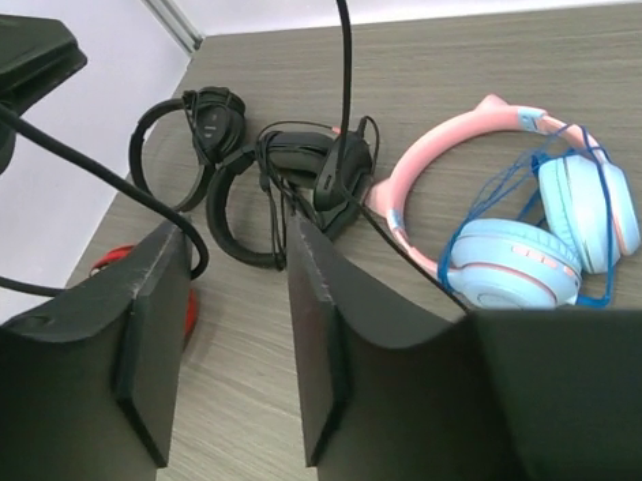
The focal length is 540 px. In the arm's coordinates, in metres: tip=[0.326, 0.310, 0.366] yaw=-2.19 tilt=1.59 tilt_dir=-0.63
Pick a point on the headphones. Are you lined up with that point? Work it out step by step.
Headphones: at (507, 263)
Where the gripper would land, going straight down: (492, 471)
Gap right in the picture ≈ 0.058 m
Gap up in the picture ≈ 0.111 m
Picture right, in the arm's axes = (cos(yaw), sin(yaw)) = (cos(-2.19), sin(-2.19)) = (-0.580, -0.814)
Picture up, in the arm's axes = (-sin(yaw), cos(yaw)) = (0.814, -0.580)
Move = gap right × picture right + gap up × picture up = 0.058 × (-0.580, -0.814) + 0.111 × (0.814, -0.580) = (0.057, -0.112) m
New position = tip + move = (0.326, 0.310) + (0.057, -0.112) = (0.383, 0.198) m
Distance to move = √(0.057² + (-0.112)²) = 0.126 m
Lined up (within 0.02 m)? 0.126 ≥ 0.02, so no
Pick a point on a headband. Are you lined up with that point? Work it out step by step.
Headband: at (492, 115)
Where the gripper would land, going straight down: (492, 471)
Gap right in the picture ≈ 0.089 m
Gap up in the picture ≈ 0.283 m
Picture right, in the arm's axes = (cos(yaw), sin(yaw)) = (cos(-2.19), sin(-2.19)) = (-0.580, -0.814)
Picture up, in the arm's axes = (-sin(yaw), cos(yaw)) = (0.814, -0.580)
Move = gap right × picture right + gap up × picture up = 0.089 × (-0.580, -0.814) + 0.283 × (0.814, -0.580) = (0.179, -0.237) m
New position = tip + move = (0.326, 0.310) + (0.179, -0.237) = (0.505, 0.073) m
Distance to move = √(0.179² + (-0.237)²) = 0.297 m
Lined up (within 0.02 m)? 0.297 ≥ 0.02, so no
